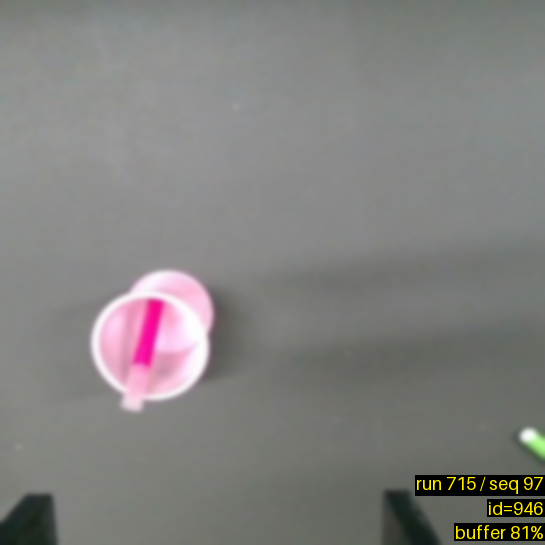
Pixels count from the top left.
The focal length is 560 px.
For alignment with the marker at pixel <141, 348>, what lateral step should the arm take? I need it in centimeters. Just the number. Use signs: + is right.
-8.3

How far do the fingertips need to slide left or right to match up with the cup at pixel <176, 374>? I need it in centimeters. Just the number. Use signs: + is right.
-5.8

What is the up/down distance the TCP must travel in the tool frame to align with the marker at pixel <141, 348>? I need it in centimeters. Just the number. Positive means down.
-1.2

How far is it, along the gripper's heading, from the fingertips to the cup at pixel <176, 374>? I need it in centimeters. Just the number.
31.1

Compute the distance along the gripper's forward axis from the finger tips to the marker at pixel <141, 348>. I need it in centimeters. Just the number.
29.2

